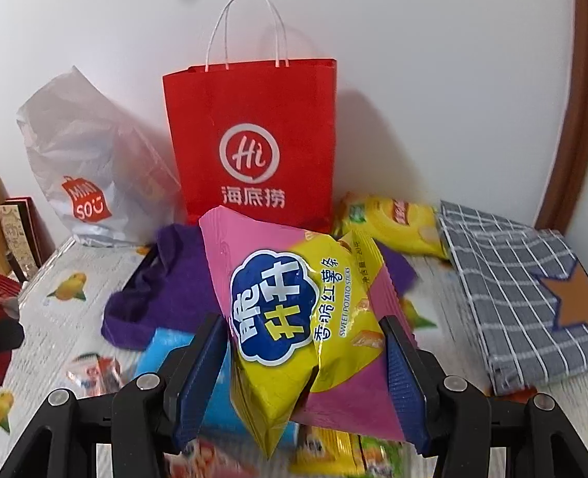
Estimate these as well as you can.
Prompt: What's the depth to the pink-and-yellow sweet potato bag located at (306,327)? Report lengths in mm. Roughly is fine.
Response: The camera is 94mm from the pink-and-yellow sweet potato bag located at (306,327).

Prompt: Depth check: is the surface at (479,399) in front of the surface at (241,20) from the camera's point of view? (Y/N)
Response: Y.

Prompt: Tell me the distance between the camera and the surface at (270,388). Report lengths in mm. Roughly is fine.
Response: Somewhere near 89mm.

